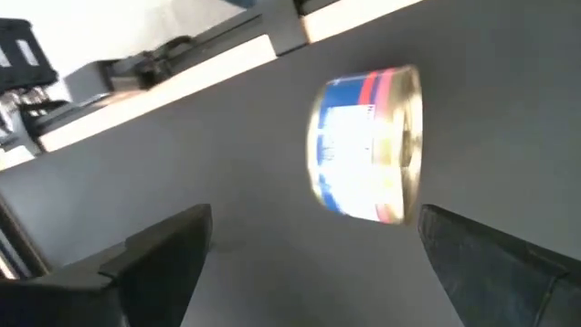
Question: Straight-line distance, the can located at 366,143 to the spot at 544,59?
Answer: around 117 mm

Question: What is the range offset of the spot at 468,114 behind the can located at 366,143?
Answer: around 48 mm

Question: Could you estimate how far the spot at 544,59 is from the camera?
Answer: around 159 mm

Question: Would you say the spot at 503,227 is behind the spot at 98,131, depth-wise, from the camera's view?
Answer: nope

Question: Depth to the spot at 27,176, please.
Answer: around 439 mm

Question: dist the spot at 563,132 to the spot at 503,227?
Answer: around 70 mm

Question: Which is nearest the camera out of the spot at 152,311 and the spot at 563,132?
Answer: the spot at 152,311

